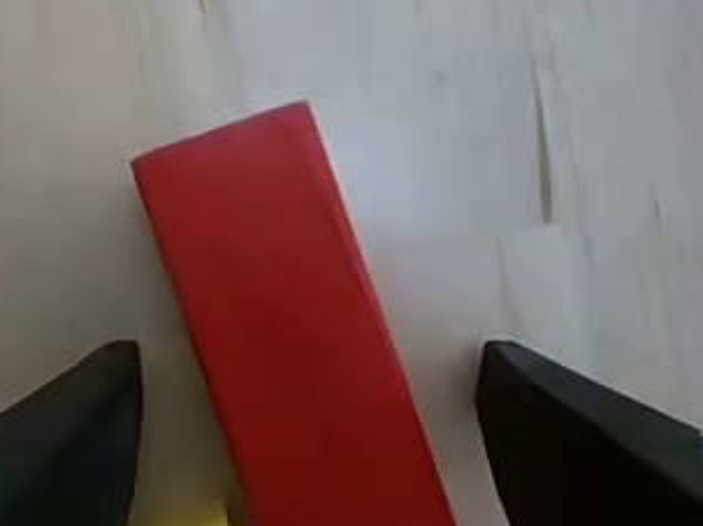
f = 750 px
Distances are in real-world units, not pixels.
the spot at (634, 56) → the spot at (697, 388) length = 0.049 metres
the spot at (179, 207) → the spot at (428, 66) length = 0.045 metres
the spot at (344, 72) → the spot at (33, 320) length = 0.056 metres
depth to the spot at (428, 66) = 0.111 metres
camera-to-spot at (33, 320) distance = 0.100 metres
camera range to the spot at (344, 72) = 0.109 metres
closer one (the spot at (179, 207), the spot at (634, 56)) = the spot at (179, 207)
